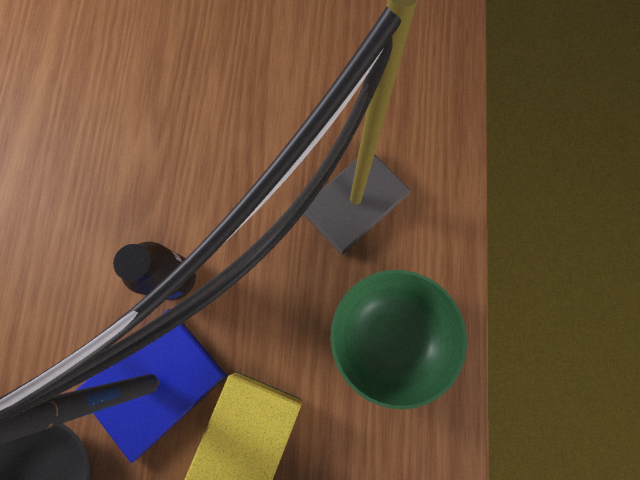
1. Does the bowl at pixel 398,339 or the bottle at pixel 149,268 sit farther from the camera?
The bowl.
2. From this vantage point, how far off is the point at 588,303?
Roughly 124.6 cm.
3. Quick check: how far is the bowl at pixel 398,339 from the bottle at pixel 149,268?
Roughly 24.0 cm.
